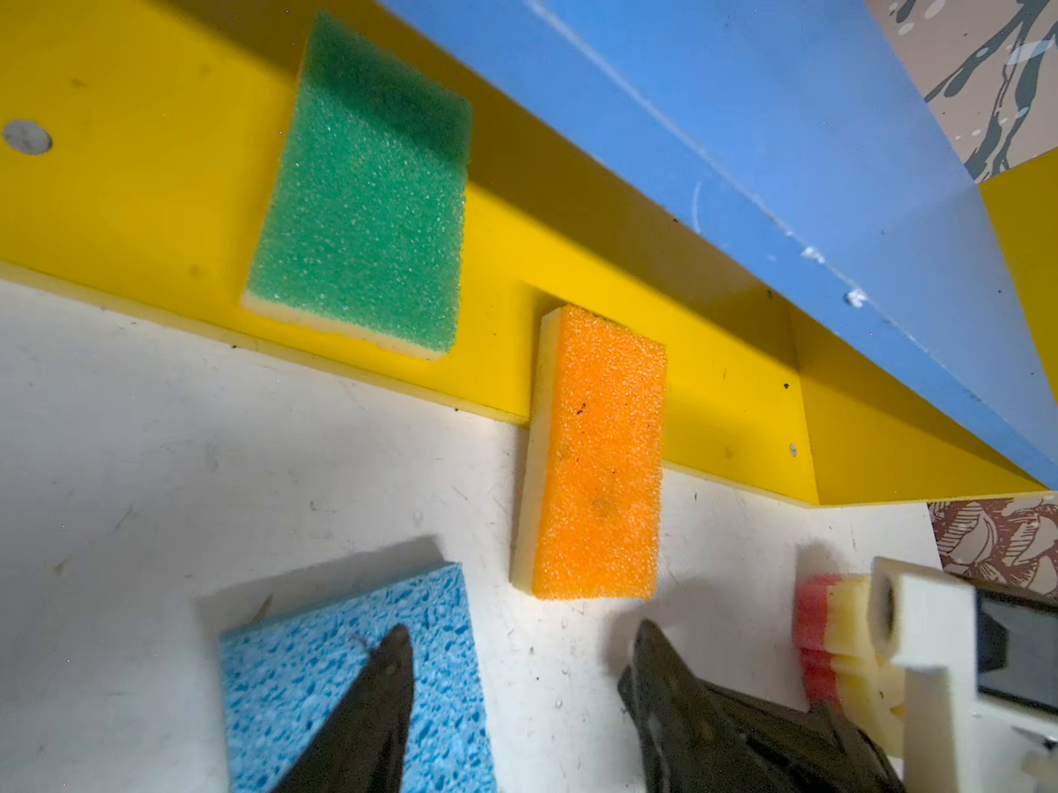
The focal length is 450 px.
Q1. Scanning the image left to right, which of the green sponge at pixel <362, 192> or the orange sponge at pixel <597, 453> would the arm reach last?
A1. the orange sponge

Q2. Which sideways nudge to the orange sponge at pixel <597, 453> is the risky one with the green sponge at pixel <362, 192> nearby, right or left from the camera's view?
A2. left

